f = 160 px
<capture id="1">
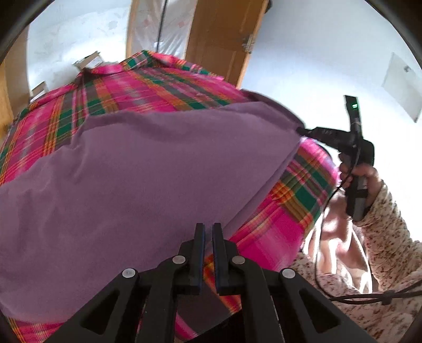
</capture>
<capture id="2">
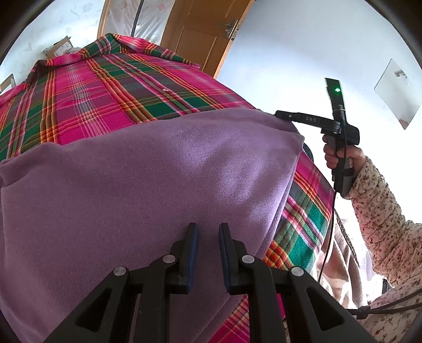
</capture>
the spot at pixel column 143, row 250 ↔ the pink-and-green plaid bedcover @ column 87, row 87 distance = 0.306 m
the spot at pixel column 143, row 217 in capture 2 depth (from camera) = 0.112 m
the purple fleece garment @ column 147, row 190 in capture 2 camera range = 0.123 m
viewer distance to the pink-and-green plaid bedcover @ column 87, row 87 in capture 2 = 0.194 m
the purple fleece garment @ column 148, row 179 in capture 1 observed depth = 0.154 m
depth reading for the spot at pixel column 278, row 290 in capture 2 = 0.063 m
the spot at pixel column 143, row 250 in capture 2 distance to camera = 0.101 m
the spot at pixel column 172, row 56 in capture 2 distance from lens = 0.387 m
